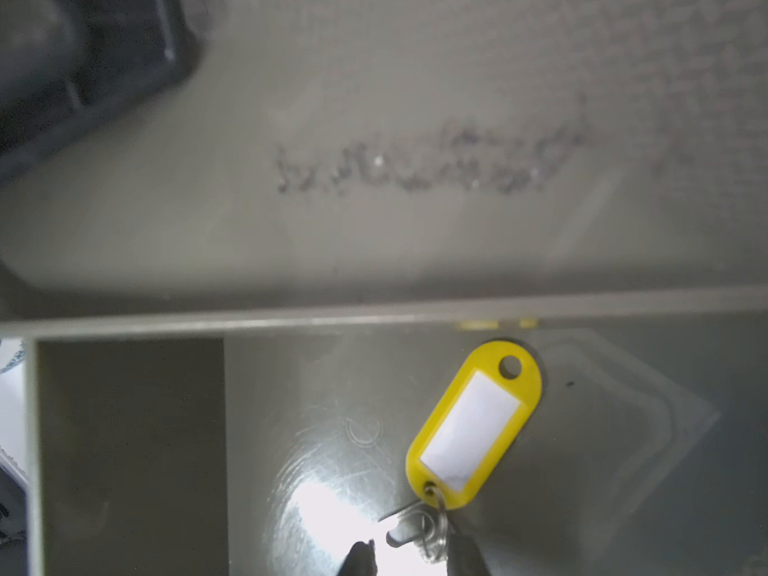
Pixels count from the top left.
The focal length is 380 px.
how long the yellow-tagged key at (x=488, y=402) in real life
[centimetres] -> Lengthwise, the yellow-tagged key at (x=488, y=402) comes in at around 5.1 centimetres.
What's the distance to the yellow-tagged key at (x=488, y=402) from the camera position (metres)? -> The distance from the camera to the yellow-tagged key at (x=488, y=402) is 0.107 metres.
